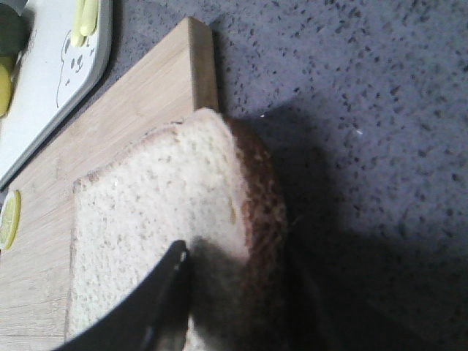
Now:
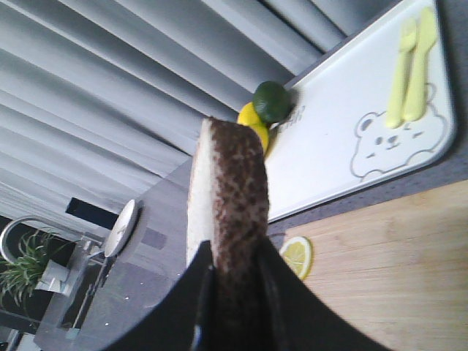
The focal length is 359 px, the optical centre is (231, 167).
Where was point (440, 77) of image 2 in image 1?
out of view
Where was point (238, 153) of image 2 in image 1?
moved
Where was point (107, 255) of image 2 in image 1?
out of view
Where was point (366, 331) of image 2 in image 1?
[39, 283]
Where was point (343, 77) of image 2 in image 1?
out of view
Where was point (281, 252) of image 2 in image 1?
[2, 211]
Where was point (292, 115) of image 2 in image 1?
[29, 43]
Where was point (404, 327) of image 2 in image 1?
[57, 273]
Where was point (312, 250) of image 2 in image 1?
[20, 203]
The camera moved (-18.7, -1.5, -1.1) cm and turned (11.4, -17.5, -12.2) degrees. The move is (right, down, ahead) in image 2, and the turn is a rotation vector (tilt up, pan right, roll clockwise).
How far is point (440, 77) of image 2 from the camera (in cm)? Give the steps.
Match in image 1: out of view, so can't triangulate
Estimated depth ≈ 36.9 cm
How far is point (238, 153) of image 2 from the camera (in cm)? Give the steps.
Match in image 1: it moved, so can't triangulate
Estimated depth ≈ 9.5 cm
